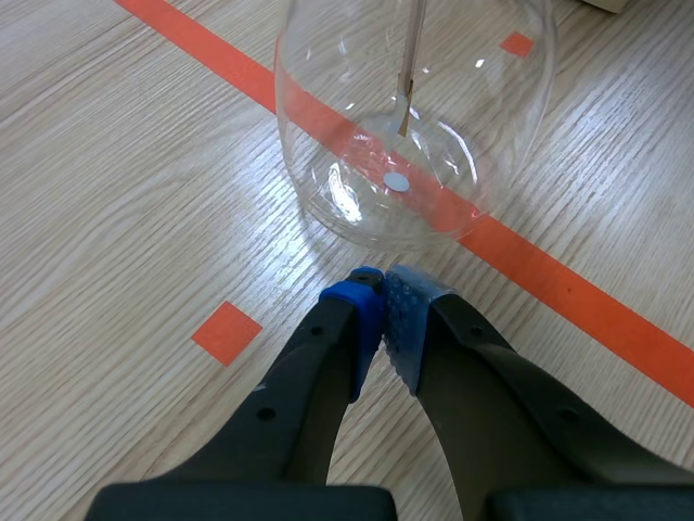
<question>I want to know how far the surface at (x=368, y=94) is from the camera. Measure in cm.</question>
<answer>21.5 centimeters</answer>
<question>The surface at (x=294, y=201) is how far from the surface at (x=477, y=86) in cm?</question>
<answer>11.3 centimeters</answer>
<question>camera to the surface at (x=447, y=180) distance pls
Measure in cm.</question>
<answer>19.3 centimeters</answer>
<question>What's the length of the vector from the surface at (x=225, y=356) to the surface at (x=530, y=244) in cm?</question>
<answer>13.2 centimeters</answer>
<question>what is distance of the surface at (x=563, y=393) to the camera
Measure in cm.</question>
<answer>8.5 centimeters</answer>
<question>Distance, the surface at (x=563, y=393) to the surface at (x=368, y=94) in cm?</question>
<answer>17.6 centimeters</answer>
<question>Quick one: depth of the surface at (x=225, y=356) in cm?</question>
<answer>16.2 centimeters</answer>
